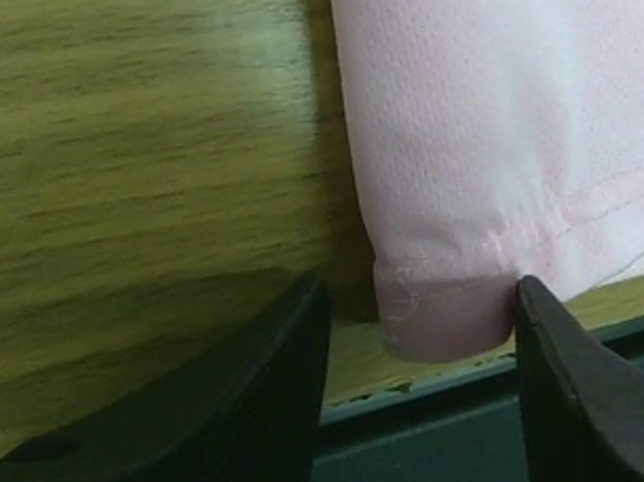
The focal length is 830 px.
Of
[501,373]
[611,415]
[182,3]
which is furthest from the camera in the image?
[501,373]

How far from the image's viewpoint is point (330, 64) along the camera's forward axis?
0.456 ft

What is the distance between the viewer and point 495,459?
0.635 feet

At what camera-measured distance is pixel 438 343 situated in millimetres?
156

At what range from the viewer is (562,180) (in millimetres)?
155

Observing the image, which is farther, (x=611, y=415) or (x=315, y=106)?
(x=315, y=106)

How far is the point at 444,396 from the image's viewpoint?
0.600 ft

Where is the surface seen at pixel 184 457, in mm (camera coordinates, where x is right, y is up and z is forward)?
(-12, -19, 77)

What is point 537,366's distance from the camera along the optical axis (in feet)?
0.354

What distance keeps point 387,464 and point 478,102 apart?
8.4cm

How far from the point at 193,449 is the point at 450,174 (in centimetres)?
7.7

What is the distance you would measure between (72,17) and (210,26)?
19 millimetres

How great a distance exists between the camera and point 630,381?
9.2 centimetres

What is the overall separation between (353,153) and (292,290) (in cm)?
2.5

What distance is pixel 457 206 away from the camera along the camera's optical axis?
144 millimetres

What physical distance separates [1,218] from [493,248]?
81mm

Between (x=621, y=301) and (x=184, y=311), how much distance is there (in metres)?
0.102

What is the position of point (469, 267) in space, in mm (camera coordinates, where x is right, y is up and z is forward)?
(27, -5, 149)

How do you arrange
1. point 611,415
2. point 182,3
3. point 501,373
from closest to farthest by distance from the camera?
point 611,415 < point 182,3 < point 501,373

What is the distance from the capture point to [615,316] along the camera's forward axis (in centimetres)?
19.0

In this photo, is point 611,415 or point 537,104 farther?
point 537,104

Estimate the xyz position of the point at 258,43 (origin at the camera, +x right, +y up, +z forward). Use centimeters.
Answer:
(-1.0, 3.1, 13.3)
